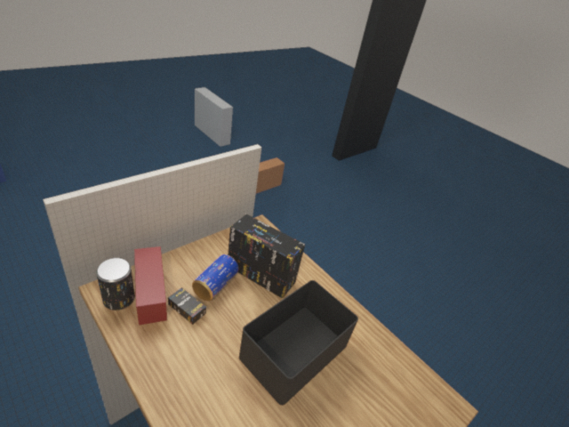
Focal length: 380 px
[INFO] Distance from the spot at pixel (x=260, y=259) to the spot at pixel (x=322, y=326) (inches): 9.2
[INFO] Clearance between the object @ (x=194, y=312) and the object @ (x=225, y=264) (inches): 0.7
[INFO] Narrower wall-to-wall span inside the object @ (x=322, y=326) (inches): 5.7
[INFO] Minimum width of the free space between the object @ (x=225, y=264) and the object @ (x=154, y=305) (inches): 2.6
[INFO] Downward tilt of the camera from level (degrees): 38
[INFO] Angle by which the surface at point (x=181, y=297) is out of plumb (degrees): 90
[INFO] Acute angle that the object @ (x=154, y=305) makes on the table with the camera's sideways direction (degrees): 72
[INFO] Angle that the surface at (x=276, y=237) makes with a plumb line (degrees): 90
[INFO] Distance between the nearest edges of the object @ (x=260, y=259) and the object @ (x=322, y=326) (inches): 2.1
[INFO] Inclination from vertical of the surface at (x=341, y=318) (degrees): 0
